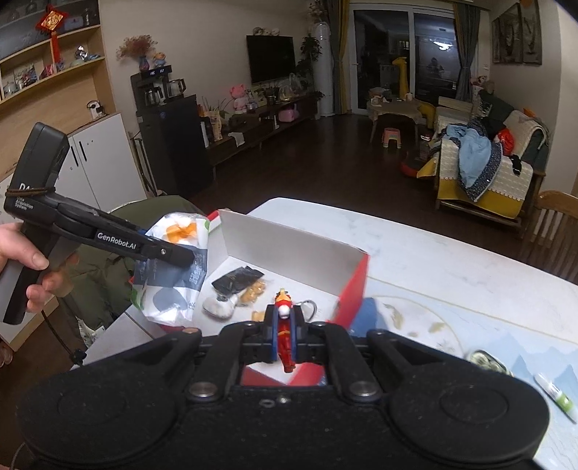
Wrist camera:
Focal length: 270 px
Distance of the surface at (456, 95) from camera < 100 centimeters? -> no
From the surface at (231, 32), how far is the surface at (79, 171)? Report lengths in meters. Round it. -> Best guess: 2.30 meters.
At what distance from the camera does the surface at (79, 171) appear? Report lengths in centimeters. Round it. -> Estimated at 140 centimeters.
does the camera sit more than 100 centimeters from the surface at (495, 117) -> yes
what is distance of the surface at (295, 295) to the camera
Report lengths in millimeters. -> Close to 439 millimeters.
